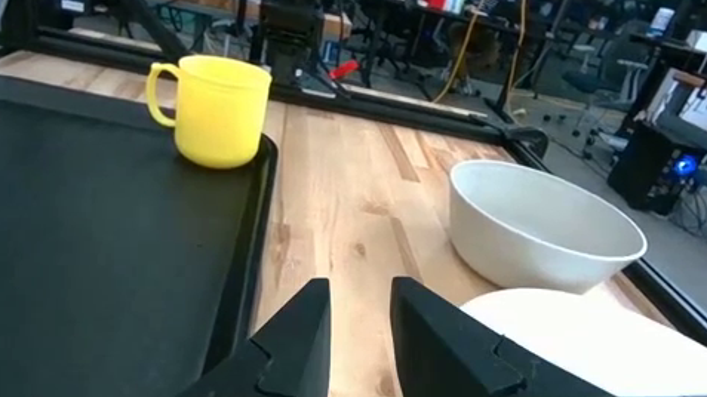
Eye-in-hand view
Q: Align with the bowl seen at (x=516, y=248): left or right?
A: right
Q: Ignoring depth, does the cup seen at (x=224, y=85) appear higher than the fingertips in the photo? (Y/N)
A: Y
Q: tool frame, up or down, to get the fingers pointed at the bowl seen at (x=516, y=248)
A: down
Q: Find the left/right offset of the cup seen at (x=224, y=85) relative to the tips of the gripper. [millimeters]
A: 99 millimeters left
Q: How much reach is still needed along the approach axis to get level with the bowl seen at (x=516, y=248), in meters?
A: 0.239 meters
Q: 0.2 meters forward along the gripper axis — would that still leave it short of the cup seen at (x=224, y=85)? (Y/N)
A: Y
